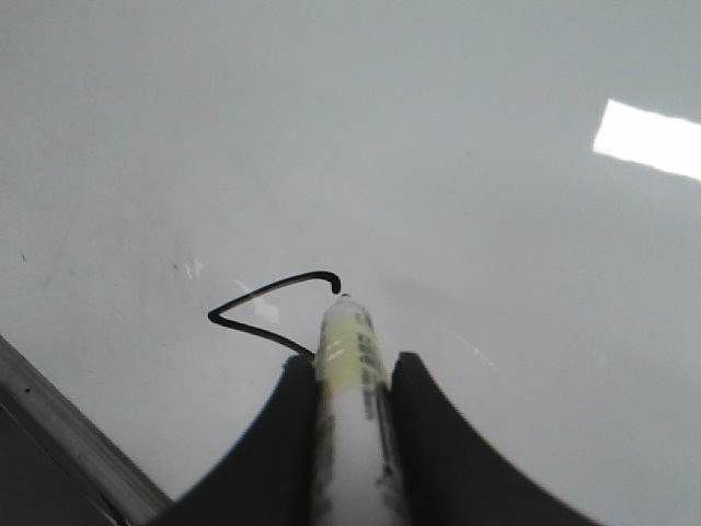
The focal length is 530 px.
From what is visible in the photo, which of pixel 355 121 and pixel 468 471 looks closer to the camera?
pixel 468 471

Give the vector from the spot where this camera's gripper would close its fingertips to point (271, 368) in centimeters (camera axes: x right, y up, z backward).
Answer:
(-4.0, -2.2, -13.1)

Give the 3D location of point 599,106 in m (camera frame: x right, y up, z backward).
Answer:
(0.099, 0.058, -0.218)

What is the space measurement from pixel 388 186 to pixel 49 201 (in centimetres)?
20.9

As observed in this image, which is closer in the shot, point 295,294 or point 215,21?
point 295,294

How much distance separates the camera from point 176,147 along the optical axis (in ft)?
0.965

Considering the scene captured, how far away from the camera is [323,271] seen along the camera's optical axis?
0.249m

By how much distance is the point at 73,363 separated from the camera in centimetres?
28.8

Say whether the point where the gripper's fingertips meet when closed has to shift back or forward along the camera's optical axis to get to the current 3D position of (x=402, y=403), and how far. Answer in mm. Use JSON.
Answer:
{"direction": "back", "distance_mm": 27}

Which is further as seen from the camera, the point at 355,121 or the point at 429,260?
the point at 355,121

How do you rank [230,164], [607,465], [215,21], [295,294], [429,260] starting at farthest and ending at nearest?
[215,21]
[230,164]
[295,294]
[429,260]
[607,465]

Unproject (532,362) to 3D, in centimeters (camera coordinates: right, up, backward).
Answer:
(6.9, -4.3, -20.9)

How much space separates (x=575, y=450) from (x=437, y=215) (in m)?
0.106

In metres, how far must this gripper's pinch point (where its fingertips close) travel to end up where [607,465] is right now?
0.125

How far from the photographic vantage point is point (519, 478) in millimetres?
70

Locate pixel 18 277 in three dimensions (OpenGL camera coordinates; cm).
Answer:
(-19.7, -1.5, -31.6)

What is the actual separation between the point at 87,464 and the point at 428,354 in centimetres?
18.0

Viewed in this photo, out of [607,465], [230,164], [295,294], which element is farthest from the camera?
[230,164]

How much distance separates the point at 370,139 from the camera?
253 millimetres

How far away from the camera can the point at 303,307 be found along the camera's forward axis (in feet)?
0.817

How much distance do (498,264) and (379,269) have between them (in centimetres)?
5.2

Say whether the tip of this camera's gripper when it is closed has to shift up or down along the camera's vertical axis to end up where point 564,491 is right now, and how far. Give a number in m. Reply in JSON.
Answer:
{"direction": "down", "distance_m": 0.055}

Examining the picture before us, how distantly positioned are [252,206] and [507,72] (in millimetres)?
135

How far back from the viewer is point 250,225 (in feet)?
0.880

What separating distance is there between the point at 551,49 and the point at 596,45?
1.7 cm

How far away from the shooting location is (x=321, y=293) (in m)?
0.247

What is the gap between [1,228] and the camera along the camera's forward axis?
1.081 feet
